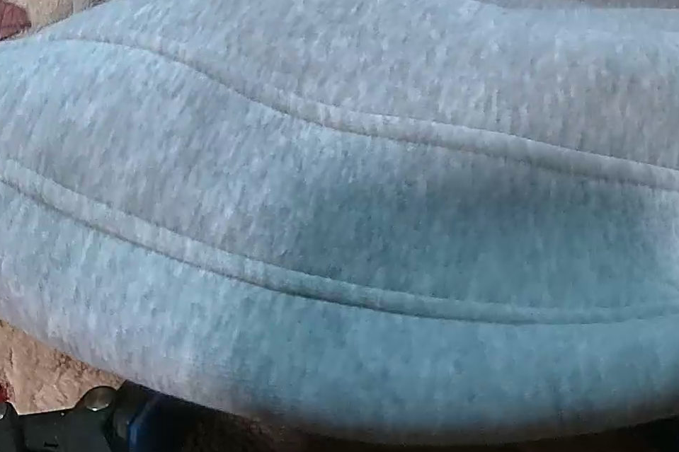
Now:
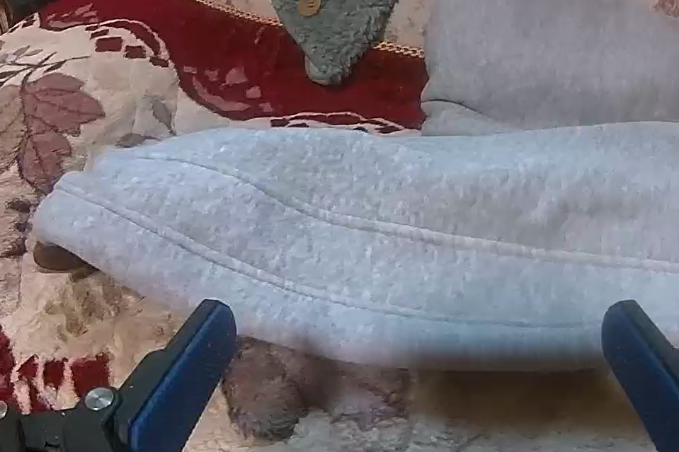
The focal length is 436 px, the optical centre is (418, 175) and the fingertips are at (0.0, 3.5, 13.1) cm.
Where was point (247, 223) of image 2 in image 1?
[167, 139]
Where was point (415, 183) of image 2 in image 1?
[507, 52]
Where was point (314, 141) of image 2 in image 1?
out of view
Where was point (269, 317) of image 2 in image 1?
[210, 360]
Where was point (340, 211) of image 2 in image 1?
[359, 106]
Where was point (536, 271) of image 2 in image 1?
out of view
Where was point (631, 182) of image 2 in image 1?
out of view
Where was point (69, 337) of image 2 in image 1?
out of view
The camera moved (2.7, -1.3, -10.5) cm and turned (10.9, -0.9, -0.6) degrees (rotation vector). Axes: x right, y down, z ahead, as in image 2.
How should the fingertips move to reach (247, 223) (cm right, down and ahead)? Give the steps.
Match in image 1: (167, 139)
Lens distortion: significant, but it mostly cancels in the depth
With the camera's turn undone = (167, 139) rotated by (-10.9, 0.9, 0.6) degrees = (176, 220)
Parallax in x = 176 - 247 = -71 px
Pixels from centre = 176 - 418 = -242 px
Depth = (focal length · move right - pixels from centre · move ahead) / parallax = (436 · 2.7 - (-242) · (-10.5)) / (-71) = (1177.2 - 2541) / (-71) = -1363.8 / (-71) = 19.2 cm
Right of the camera ≈ -8.0 cm
Down from the camera ≈ 2.2 cm
Offset = (right, down, depth) - fingertips = (-8.0, 2.2, 19.2) - (0.0, 3.5, 13.1) = (-8.0, -1.3, 6.1) cm
Would the fingertips close on that exact spot? no
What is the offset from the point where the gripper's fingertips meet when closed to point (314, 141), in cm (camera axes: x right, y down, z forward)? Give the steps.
Match in image 1: out of view, so can't triangulate
Estimated depth ≈ 22.8 cm
Right of the camera ≈ -5.6 cm
Down from the camera ≈ -1.8 cm
Offset = (right, down, depth) - fingertips = (-5.6, -1.8, 22.8) - (0.0, 3.5, 13.1) = (-5.6, -5.3, 9.7) cm
Would the fingertips close on that exact spot? no
